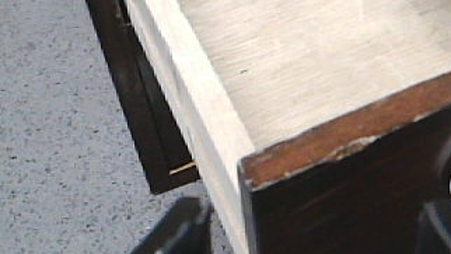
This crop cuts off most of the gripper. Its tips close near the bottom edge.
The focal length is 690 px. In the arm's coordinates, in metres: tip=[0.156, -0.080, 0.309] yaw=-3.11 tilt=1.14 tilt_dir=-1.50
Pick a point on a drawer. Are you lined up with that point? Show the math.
Drawer: pixel (328, 0)
Where the gripper would land, going straight down: below the picture
Offset right in the picture ≈ 0.001 m
Offset up in the picture ≈ 0.170 m
Picture right, in the arm's axes = (cos(yaw), sin(yaw)) = (cos(-3.11), sin(-3.11)) = (-1.000, -0.032)
Picture up, in the arm's axes = (-sin(yaw), cos(yaw)) = (0.032, -1.000)
Move = offset right × picture right + offset up × picture up = 0.001 × (-1.000, -0.032) + 0.170 × (0.032, -1.000) = (0.004, -0.170) m
Goal = tip + move = (0.156, -0.080) + (0.004, -0.170) = (0.160, -0.250) m
Length of the move = √(0.004² + (-0.170)²) = 0.170 m
Lined up (within 0.02 m)? 0.170 ≥ 0.02, so no
